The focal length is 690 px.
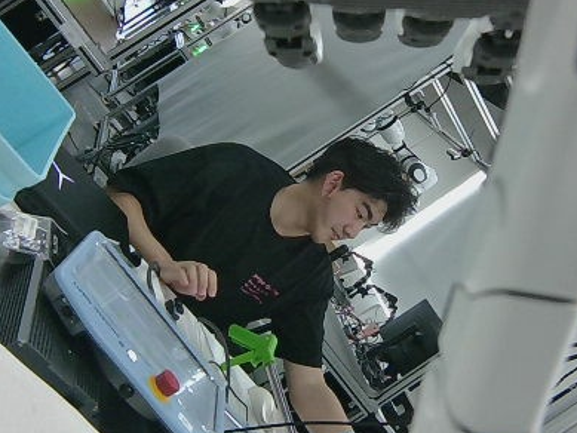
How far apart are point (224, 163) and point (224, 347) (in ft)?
1.350

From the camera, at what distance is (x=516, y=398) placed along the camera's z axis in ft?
0.303

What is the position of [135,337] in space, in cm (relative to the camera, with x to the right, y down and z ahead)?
(-17.9, 14.2, 84.3)

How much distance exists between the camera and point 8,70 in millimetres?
772

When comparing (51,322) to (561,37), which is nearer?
(561,37)

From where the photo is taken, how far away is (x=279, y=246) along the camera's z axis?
1.528 metres

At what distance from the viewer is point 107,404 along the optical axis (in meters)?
0.797

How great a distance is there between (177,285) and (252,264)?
0.826 feet

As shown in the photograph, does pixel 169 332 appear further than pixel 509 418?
Yes

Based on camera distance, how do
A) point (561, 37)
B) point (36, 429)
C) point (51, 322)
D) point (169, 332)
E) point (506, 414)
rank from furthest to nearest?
point (169, 332) > point (51, 322) > point (36, 429) > point (506, 414) > point (561, 37)

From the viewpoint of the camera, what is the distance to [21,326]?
71.4 centimetres

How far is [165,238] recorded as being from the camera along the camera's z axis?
1.478 meters

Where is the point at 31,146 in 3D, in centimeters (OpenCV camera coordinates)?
(-25.9, -7.2, 72.2)

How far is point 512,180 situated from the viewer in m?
0.080

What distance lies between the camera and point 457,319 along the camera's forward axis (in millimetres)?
94

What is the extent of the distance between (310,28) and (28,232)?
751 mm

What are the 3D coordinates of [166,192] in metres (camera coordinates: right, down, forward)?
(-0.251, -0.052, 1.461)

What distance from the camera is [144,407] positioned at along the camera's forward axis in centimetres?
78.6

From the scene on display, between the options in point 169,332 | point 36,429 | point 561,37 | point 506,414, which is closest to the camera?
point 561,37

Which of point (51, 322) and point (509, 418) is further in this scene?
point (51, 322)

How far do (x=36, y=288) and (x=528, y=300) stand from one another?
756 millimetres

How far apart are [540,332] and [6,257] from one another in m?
0.848

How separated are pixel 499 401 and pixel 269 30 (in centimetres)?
12.0
